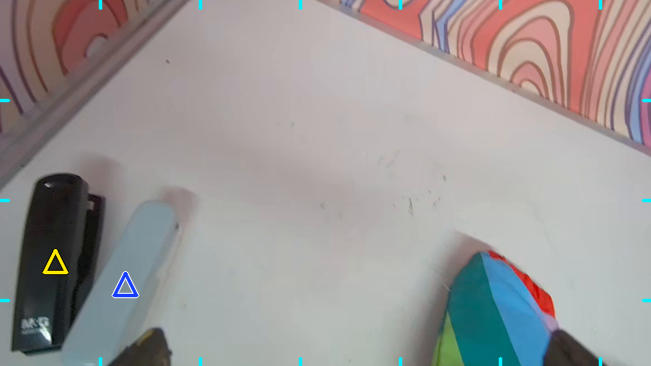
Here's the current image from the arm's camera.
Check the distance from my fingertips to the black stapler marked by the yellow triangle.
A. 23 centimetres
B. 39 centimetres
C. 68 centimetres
A.

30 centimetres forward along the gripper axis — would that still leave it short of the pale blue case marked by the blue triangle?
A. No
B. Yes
A.

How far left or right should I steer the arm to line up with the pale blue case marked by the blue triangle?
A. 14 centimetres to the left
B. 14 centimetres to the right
A.

